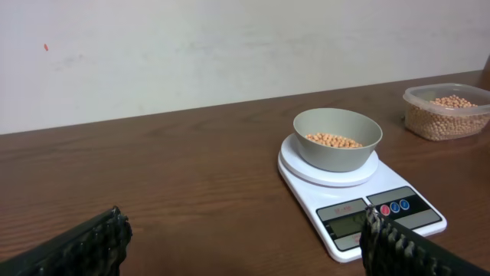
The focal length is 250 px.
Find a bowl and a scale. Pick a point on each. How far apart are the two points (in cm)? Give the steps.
Bowl: at (332, 121), depth ≈ 39.9 cm
Scale: at (334, 195), depth ≈ 31.7 cm
Offset across the image ≈ 10.3 cm
Depth offset = 39.9 - 31.7 = 8.2 cm
Distance = sqrt(offset across the image^2 + depth offset^2) = sqrt(10.3^2 + 8.2^2) = 13.2 cm
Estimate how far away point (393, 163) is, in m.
0.409
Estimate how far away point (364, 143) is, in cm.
36.5
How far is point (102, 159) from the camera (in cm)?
43.5
